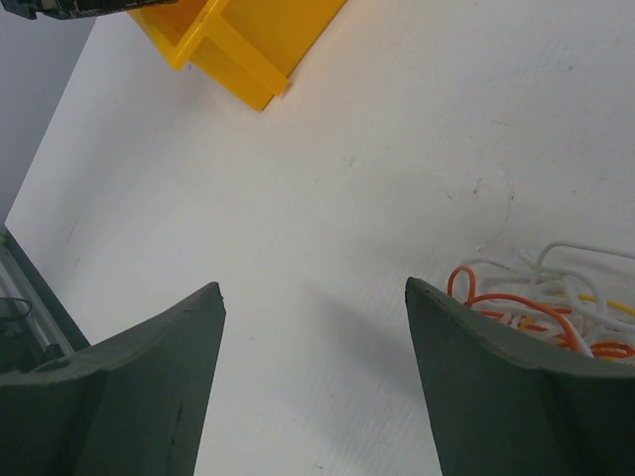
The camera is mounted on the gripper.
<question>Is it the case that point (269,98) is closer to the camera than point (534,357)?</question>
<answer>no</answer>
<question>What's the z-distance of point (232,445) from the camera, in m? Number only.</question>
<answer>0.235</answer>
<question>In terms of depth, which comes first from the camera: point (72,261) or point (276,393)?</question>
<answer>point (276,393)</answer>
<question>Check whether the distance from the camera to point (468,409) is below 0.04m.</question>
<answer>no</answer>
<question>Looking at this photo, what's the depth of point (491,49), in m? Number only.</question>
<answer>0.204</answer>
